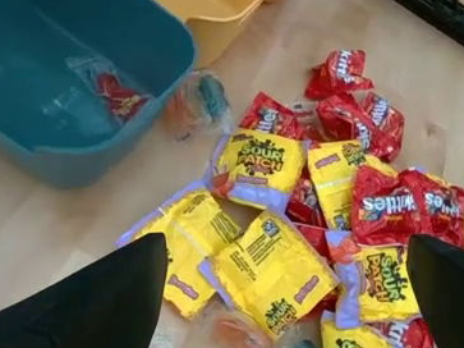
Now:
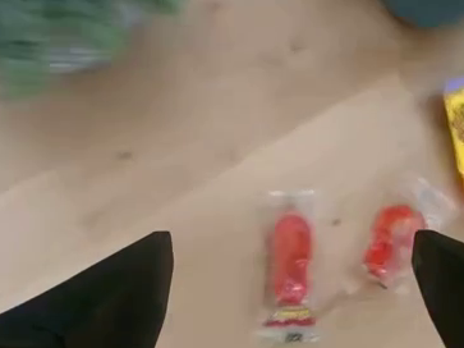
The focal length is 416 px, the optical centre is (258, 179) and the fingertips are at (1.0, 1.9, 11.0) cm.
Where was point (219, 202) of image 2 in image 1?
out of view
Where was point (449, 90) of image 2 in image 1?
[124, 243]
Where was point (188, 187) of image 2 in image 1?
out of view
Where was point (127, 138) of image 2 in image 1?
out of view
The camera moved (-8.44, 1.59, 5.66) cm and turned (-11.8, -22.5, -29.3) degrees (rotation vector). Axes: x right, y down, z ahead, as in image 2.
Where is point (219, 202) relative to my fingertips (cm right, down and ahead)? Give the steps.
Match in image 1: out of view, so can't triangulate
Estimated depth ≈ 21.5 cm
Right of the camera = (x − centre x) × depth / focal length = (219 − 258) × 21.5 / 416 = -2.0 cm
Down from the camera = (y − centre y) × depth / focal length = (202 − 179) × 21.5 / 416 = 1.2 cm
Offset = (right, down, depth) − fingertips = (-2.0, 1.2, 21.5) − (1.0, 1.9, 11.0) = (-3.0, -0.7, 10.5) cm
Is that point where the fingertips would close? no
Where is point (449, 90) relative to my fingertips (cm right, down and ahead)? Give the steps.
Match in image 1: (124, 243)
Lens distortion: small
With the camera's turn undone = (124, 243) rotated by (11.8, 22.5, 29.3) degrees = (293, 128)
Shift in x = 293 − 449 = -156 px
Pixels from centre = 293 − 258 = 35 px
Depth = (focal length × move right − pixels from centre × move ahead) / shift = (416 × (-8.44) − 35 × 5.66) / (-156) = (-3511.04 − 198.1) / (-156) = -3709.14 / (-156) = 23.8 cm
Right of the camera = (x − centre x) × depth / focal length = (449 − 258) × 23.8 / 416 = 10.9 cm
Down from the camera = (y − centre y) × depth / focal length = (90 − 179) × 23.8 / 416 = -5.1 cm
Offset = (right, down, depth) − fingertips = (10.9, -5.1, 23.8) − (1.0, 1.9, 11.0) = (9.9, -7.0, 12.8) cm
Is that point where the fingertips would close? no
